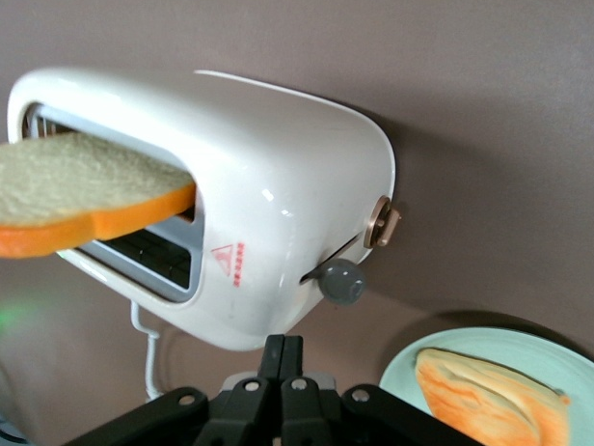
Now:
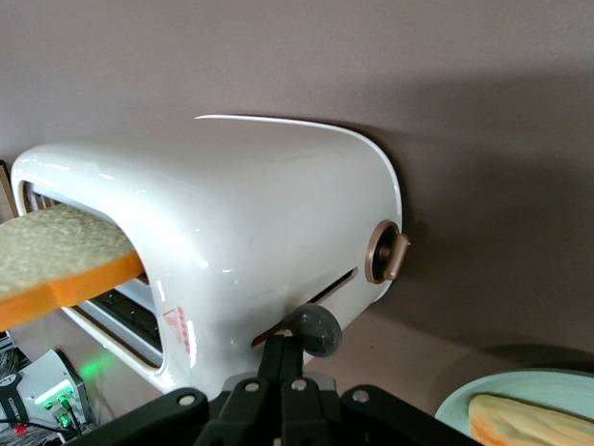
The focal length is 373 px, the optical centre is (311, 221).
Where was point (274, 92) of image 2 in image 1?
[284, 63]
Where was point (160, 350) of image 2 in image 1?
[184, 286]
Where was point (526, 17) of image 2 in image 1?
[522, 51]
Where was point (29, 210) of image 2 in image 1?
[25, 137]
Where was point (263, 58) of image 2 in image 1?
[279, 28]
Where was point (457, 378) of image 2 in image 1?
[408, 336]
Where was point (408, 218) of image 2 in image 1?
[394, 197]
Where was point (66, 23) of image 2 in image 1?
out of view
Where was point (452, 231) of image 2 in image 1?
[429, 213]
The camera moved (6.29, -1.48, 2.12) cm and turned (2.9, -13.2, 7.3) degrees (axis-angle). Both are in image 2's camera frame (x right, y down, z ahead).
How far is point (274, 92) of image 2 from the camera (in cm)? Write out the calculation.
Match in image 1: (284, 63)
Lens distortion: small
Without the rotation = (284, 63) rotated by (-2.9, 13.2, -7.3) degrees = (351, 83)
Parallax in x = 351 - 274 = 77 px
Pixels from centre = 351 - 311 = 40 px
Depth = (focal length * move right - pixels from centre * move ahead) / parallax = (373 * 6.29 - 40 * 2.12) / 77 = (2346.17 - 84.8) / 77 = 2261.37 / 77 = 29.4 cm
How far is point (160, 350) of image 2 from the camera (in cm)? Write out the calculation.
Match in image 1: (184, 286)
Lens distortion: small
Without the rotation = (184, 286) rotated by (-2.9, 13.2, -7.3) degrees = (283, 312)
Parallax in x = 283 - 160 = 123 px
Pixels from centre = 283 - 311 = -28 px
Depth = (focal length * move right - pixels from centre * move ahead) / parallax = (373 * 6.29 - (-28) * 2.12) / 123 = (2346.17 - (-59.36)) / 123 = 2405.53 / 123 = 19.6 cm
